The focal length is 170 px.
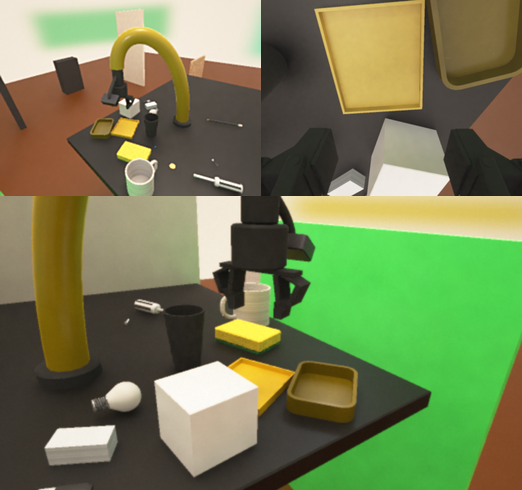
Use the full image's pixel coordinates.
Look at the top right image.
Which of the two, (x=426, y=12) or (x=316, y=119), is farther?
(x=316, y=119)

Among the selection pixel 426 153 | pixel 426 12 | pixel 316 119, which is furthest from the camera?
pixel 316 119

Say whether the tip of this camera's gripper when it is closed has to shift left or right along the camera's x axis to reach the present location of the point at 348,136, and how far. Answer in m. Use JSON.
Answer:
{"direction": "left", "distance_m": 0.065}

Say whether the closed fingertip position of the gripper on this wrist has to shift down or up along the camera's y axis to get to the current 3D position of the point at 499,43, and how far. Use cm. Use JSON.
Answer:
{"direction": "up", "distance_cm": 8.4}

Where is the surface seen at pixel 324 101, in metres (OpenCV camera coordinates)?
(-0.088, 0.004, 0.221)

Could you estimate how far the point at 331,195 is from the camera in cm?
29.5

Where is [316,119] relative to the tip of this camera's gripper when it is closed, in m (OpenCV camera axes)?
(-0.106, 0.005, 0.145)

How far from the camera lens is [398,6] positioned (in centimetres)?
16.3

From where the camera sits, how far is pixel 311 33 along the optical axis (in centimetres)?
17.8

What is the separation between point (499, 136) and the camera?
144.2 cm

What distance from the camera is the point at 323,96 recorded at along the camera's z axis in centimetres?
21.8

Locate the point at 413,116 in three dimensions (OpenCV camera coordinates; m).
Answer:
(0.031, 0.027, 0.236)

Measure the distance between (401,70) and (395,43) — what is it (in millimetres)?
32

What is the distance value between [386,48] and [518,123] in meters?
1.60

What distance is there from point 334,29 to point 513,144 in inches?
71.23

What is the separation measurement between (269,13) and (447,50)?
0.19 metres

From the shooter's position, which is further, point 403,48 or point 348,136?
point 348,136

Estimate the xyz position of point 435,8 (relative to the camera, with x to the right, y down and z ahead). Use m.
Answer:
(0.038, -0.078, 0.146)

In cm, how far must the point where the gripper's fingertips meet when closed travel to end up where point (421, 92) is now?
12.0

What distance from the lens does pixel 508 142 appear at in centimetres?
147.6

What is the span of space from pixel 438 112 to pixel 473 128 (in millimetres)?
1335

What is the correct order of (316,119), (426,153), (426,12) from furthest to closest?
(316,119) → (426,153) → (426,12)

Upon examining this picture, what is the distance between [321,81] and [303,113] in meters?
0.06

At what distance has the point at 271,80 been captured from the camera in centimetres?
16.3

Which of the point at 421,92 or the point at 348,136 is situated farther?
the point at 348,136

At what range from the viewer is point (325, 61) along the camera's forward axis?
7.62 inches

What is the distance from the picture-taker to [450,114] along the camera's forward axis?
234 millimetres
